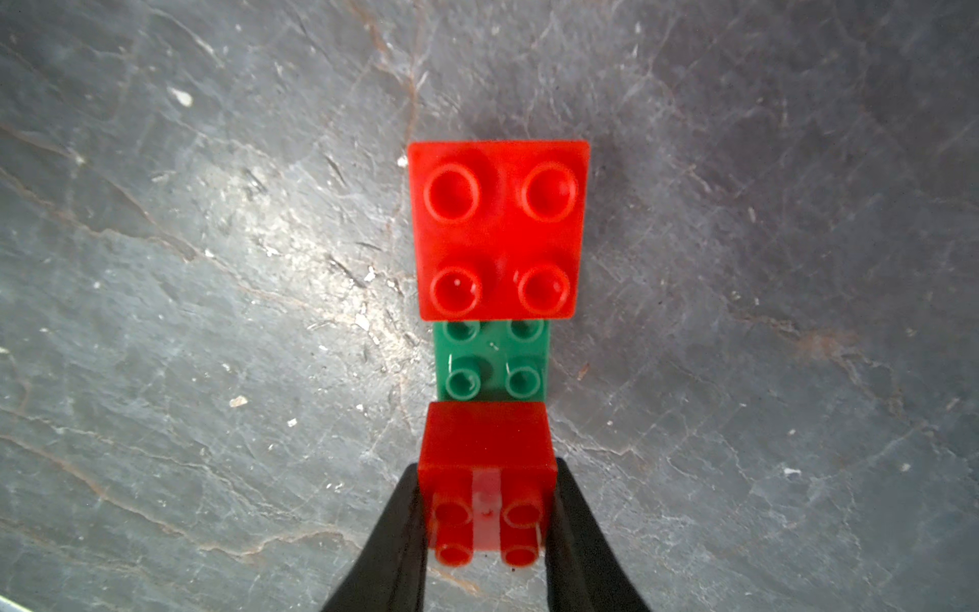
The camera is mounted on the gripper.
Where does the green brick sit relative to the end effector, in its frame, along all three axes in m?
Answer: Move the gripper 0.002 m right, 0.034 m up and 0.013 m forward.
